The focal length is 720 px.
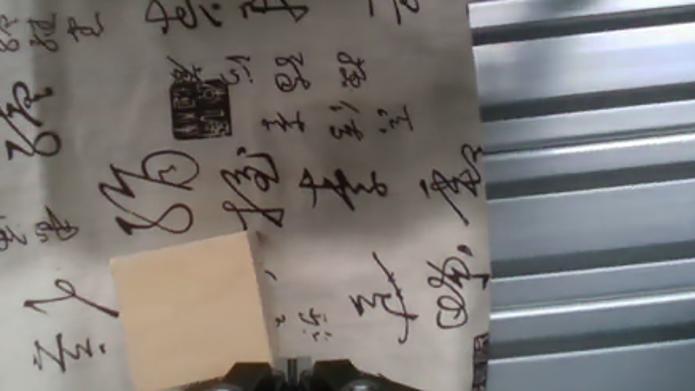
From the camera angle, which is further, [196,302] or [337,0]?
[337,0]

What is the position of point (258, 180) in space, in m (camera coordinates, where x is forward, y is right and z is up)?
(0.367, -0.046, 0.008)

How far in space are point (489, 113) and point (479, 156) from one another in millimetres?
23

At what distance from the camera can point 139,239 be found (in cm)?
36.3

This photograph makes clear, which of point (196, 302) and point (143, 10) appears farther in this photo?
point (143, 10)

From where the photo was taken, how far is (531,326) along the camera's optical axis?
37.1cm

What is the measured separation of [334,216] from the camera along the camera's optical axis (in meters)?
0.37

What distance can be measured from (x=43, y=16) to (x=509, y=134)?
0.812 feet

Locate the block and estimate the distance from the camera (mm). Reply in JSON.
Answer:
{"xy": [194, 318], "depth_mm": 309}

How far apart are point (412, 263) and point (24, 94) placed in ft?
0.71

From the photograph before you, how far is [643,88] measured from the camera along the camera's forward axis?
376 millimetres

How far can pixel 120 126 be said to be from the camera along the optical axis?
36.4 cm

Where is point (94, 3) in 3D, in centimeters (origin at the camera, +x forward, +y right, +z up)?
(36.3, -13.1, 9.9)

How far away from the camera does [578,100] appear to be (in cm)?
37.5

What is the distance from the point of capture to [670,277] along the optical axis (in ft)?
1.23

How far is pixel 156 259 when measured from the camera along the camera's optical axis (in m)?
0.31

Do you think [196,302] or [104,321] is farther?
[104,321]

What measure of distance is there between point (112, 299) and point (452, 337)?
0.17 meters
